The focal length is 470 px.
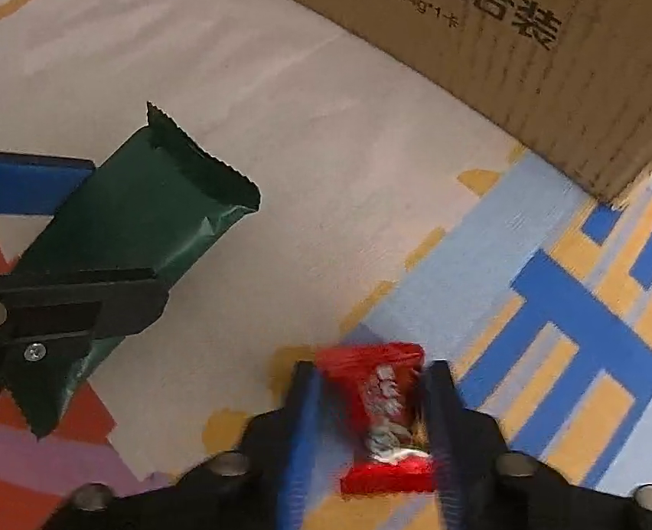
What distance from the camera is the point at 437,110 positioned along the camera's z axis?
6.34 inches

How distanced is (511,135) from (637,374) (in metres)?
0.093

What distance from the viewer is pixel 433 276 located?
139 millimetres

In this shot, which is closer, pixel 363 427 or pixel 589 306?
pixel 363 427

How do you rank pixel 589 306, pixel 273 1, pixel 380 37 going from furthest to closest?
pixel 273 1
pixel 380 37
pixel 589 306

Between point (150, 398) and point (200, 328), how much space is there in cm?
2.6

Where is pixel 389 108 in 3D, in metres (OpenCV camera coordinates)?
(0.022, -0.057, 0.163)

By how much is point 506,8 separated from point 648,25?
43 mm

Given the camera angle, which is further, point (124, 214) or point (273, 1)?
point (273, 1)

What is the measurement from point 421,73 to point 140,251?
0.391ft

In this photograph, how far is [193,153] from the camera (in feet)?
0.398

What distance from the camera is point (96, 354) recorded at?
111 millimetres

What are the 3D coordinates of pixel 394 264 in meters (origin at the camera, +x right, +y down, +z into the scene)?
(0.021, 0.000, 0.141)

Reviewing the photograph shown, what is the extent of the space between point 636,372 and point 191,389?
0.136 meters

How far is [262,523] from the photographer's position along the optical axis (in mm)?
70

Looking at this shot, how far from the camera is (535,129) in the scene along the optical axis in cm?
14.1

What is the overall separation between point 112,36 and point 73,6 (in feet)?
0.176

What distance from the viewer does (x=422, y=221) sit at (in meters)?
0.146

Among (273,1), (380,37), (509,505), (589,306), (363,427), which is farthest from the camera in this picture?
(273,1)

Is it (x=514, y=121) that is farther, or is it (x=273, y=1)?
(x=273, y=1)

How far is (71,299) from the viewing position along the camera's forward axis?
0.090 m

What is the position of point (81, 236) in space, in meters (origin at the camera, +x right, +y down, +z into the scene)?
(-0.070, -0.007, 0.121)

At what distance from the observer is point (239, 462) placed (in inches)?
3.11
